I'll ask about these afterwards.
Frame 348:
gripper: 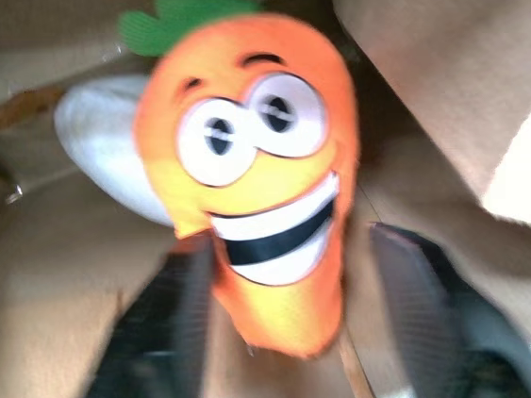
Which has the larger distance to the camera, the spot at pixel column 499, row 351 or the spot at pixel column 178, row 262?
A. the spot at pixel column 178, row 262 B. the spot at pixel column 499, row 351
A. the spot at pixel column 178, row 262

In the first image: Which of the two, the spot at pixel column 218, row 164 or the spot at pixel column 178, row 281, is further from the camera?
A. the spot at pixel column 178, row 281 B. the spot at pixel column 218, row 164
B. the spot at pixel column 218, row 164

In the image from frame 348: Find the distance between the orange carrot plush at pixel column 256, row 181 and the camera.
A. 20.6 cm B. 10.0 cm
B. 10.0 cm

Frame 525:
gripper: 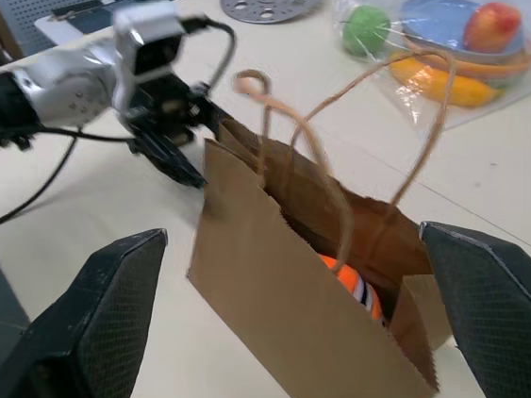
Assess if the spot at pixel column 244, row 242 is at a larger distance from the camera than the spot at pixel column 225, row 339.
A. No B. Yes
A. No

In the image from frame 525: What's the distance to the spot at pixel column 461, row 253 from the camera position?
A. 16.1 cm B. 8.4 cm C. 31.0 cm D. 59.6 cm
B. 8.4 cm

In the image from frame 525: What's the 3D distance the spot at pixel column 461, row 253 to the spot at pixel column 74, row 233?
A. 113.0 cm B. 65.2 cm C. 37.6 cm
C. 37.6 cm

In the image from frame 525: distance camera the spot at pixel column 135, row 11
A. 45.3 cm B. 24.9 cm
B. 24.9 cm

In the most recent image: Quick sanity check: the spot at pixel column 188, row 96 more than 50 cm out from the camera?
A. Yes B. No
B. No

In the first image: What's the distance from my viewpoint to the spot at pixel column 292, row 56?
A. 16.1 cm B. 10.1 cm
B. 10.1 cm

